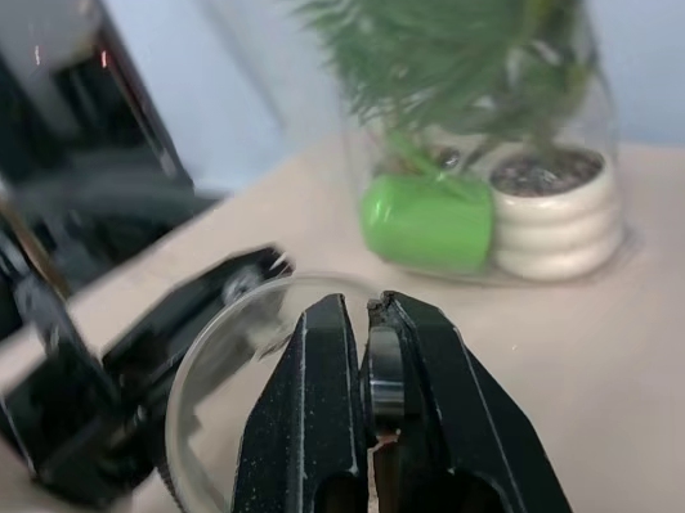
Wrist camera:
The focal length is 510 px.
Query: What depth does the camera see the spoon at pixel [384, 381] at?
Result: Roughly 6.7cm.
Query: Estimate, in the real 3D scene, the distance from the spoon at pixel [384, 381] to the surface at [363, 32].
Result: Around 28.0cm.
Query: Is it the case that the surface at [140, 274] lies farther from the camera than the surface at [459, 39]? Yes or no?
Result: yes
Query: How far does the camera sit from the surface at [513, 143]?
Result: 31.1cm, roughly.
Query: How do the surface at [498, 121] and the surface at [507, 207] compare, which is closer to the camera?
Result: The surface at [498, 121].
Query: From where this photo was taken, how far away is the surface at [504, 224]?
Result: I'd say 35.5cm.
